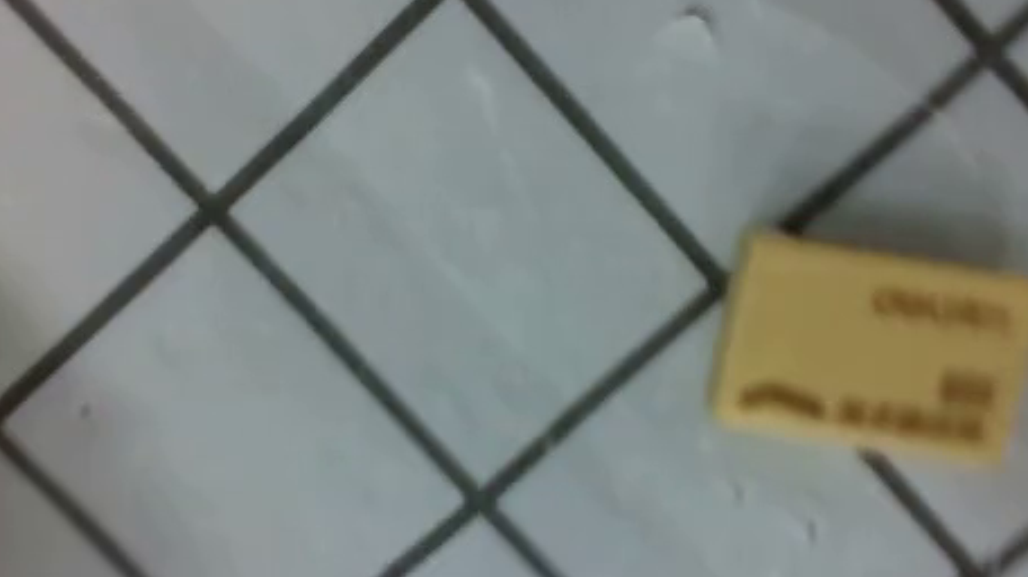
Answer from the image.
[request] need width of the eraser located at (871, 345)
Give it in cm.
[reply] 2.5
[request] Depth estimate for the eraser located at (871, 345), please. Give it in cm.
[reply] 17.4
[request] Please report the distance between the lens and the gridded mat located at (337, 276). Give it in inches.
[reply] 7.0
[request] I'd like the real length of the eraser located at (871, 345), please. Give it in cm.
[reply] 3.9
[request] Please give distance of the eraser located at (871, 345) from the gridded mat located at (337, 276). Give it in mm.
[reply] 69
